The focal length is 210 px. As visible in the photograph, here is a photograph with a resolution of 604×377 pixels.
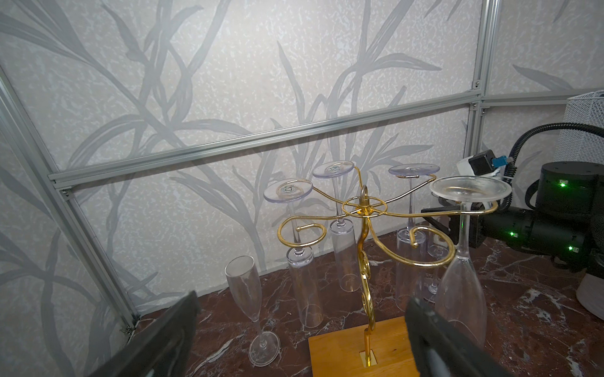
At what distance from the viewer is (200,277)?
0.65 meters

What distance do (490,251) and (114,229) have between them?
40.25 inches

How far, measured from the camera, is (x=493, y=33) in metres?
0.64

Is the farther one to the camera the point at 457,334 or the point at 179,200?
the point at 179,200

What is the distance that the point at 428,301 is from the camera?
0.49 metres

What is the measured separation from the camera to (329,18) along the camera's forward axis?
54.3cm

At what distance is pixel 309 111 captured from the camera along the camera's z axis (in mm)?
599

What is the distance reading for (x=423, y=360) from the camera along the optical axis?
0.269 feet

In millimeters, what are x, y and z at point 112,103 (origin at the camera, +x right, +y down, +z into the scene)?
(-418, -175, 468)

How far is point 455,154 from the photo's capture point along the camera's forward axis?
78.8cm

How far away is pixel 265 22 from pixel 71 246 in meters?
0.68

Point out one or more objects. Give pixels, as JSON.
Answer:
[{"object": "wine glass rack", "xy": [363, 209]}]

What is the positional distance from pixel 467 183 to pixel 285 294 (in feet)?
1.63

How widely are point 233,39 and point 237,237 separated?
49.4cm

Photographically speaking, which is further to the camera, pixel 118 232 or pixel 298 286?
pixel 118 232

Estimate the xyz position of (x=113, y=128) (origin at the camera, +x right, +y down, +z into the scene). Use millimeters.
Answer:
(-427, -127, 482)

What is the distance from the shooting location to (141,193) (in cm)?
53.7

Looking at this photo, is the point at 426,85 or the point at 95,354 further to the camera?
the point at 426,85
